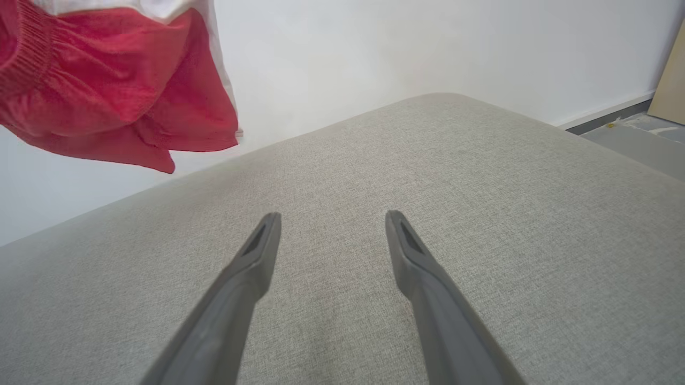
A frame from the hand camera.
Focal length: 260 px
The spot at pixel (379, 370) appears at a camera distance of 144 millimetres.
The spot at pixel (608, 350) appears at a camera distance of 125 millimetres.
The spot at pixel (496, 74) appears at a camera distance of 610 millimetres.
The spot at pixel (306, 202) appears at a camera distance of 263 millimetres.
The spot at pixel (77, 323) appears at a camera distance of 210 millimetres.
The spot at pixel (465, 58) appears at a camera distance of 580 millimetres.
